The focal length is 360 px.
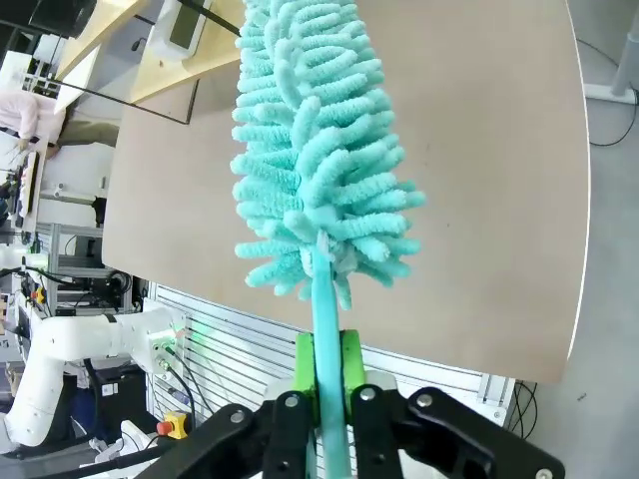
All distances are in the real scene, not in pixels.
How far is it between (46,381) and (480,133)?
100.9 cm

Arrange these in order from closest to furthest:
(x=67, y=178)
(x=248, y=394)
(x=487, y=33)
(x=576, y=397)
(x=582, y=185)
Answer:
(x=582, y=185), (x=487, y=33), (x=248, y=394), (x=576, y=397), (x=67, y=178)

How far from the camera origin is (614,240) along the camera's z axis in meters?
0.910

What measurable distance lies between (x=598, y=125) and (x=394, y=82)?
988 millimetres

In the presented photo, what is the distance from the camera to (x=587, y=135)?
0.344 metres

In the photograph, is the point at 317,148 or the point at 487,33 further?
the point at 487,33

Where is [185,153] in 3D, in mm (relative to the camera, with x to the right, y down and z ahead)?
(-309, -212, 767)

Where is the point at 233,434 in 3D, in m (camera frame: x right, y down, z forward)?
(-0.024, 0.051, 0.087)

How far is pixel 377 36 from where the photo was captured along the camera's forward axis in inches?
20.42

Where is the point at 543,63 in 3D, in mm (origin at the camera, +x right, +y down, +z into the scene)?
(304, -249, 379)

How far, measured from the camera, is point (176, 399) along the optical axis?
3.151 feet

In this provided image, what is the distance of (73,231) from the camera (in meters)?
1.941

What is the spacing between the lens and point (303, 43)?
0.465ft

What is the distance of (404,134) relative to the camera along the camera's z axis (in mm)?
489

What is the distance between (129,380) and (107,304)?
2.124ft

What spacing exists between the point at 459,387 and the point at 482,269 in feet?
0.816

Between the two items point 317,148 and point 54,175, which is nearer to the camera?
point 317,148

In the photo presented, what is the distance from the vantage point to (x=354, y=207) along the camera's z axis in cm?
13.9

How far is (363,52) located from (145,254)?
0.839m

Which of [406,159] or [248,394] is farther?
[248,394]

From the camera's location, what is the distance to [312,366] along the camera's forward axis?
118 millimetres

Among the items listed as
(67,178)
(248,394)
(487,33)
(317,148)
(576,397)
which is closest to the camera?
(317,148)

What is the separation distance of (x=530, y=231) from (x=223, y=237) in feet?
1.740
